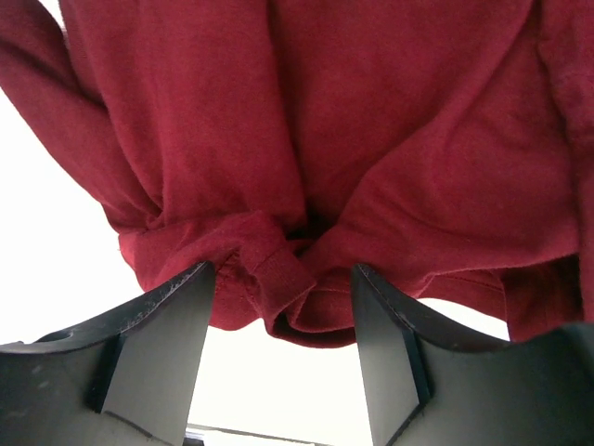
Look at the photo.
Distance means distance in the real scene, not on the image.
I'm wondering how far the point at (482, 225) is from the point at (117, 421).
Somewhere around 13.3 cm.
For this image, is the camera closer to the point at (138, 153) or not, when compared with the point at (579, 82)?
No
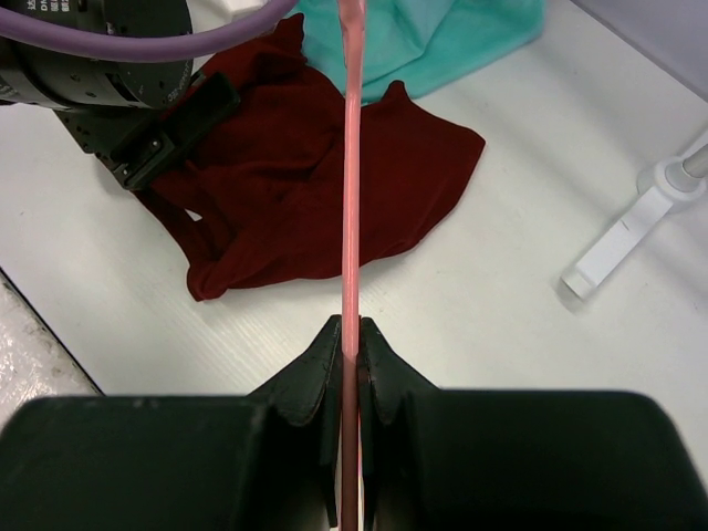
I'm wondering how far the point at (433, 61) is from the point at (641, 153).
Somewhere around 26.0 cm.
For this image, is the camera closer to the point at (402, 117) or not, when compared with the point at (184, 134)?
No
